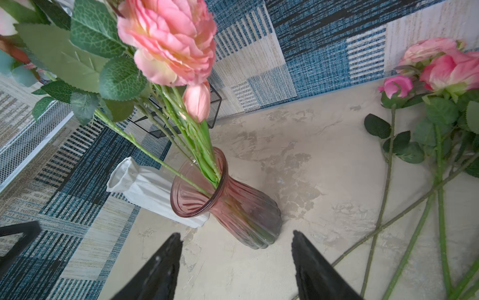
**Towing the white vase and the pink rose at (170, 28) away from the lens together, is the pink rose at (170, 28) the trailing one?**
Yes

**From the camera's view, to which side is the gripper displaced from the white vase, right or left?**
Right

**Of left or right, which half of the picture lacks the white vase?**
Right

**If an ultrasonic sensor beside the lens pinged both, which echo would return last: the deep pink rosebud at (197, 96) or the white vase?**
The white vase

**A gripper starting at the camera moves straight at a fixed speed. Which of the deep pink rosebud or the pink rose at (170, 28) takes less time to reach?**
The pink rose

